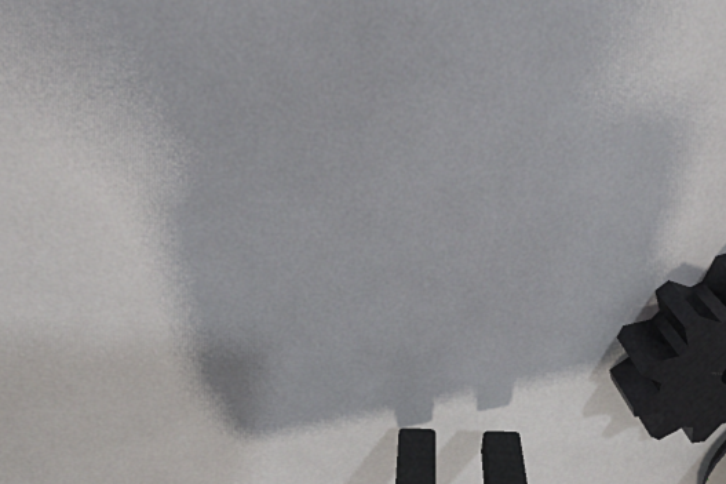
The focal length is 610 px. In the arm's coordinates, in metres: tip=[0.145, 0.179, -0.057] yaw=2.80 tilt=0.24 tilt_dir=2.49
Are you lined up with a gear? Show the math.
Gear: at (721, 337)
Spot straight below the gripper: (450, 414)
Offset right in the picture ≈ 0.053 m
Offset up in the picture ≈ 0.027 m
Picture right, in the arm's axes = (cos(yaw), sin(yaw)) = (cos(2.80), sin(2.80)) = (-0.942, 0.335)
Picture up, in the arm's axes = (-sin(yaw), cos(yaw)) = (-0.335, -0.942)
Move = offset right × picture right + offset up × picture up = 0.053 × (-0.942, 0.335) + 0.027 × (-0.335, -0.942) = (-0.059, -0.008) m
Goal = tip + move = (0.145, 0.179) + (-0.059, -0.008) = (0.086, 0.171) m
Length of the move = √((-0.059)² + (-0.008)²) = 0.060 m
Lined up (within 0.02 m)? 0.060 ≥ 0.02, so no
